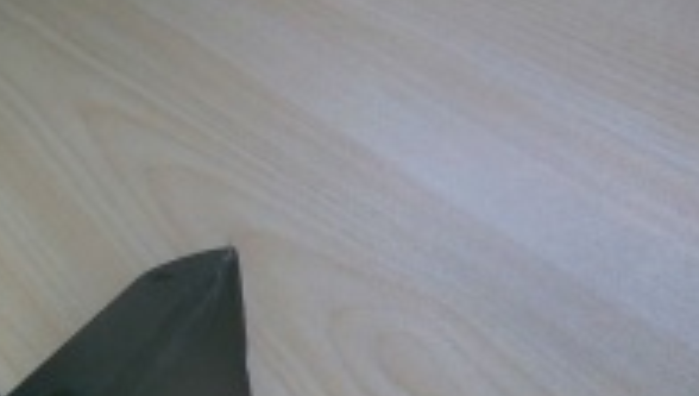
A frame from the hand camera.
Which is the more faraway one, the surface at x=279, y=237 or the surface at x=90, y=76?
Checking the surface at x=279, y=237 against the surface at x=90, y=76, the farther from the camera turns out to be the surface at x=90, y=76.
Give me the depth of the surface at x=622, y=297. Measure in cm.
The surface at x=622, y=297 is at a depth of 14.9 cm.
Note to self: check how much farther the surface at x=108, y=112 is from the camera than the surface at x=654, y=365. Measure in cm.
Depth-wise, the surface at x=108, y=112 exceeds the surface at x=654, y=365 by 11.3 cm.
How far off is the surface at x=600, y=183 from whoever took this picture? Measure in cm.
The distance from the camera to the surface at x=600, y=183 is 16.2 cm.
Estimate how far from the lens the surface at x=501, y=369 is. Measure in cm.
Measured from the camera, the surface at x=501, y=369 is 15.5 cm away.
If you measured straight from the surface at x=600, y=183 to the surface at x=108, y=112 with a ruler, what would you get? Measure in cm.
Straight-line distance, the surface at x=600, y=183 to the surface at x=108, y=112: 15.7 cm.
In the actual world, the surface at x=279, y=237 is how far from the surface at x=654, y=365? Measure in cm.
The surface at x=654, y=365 lies at a distance from the surface at x=279, y=237 of about 9.7 cm.
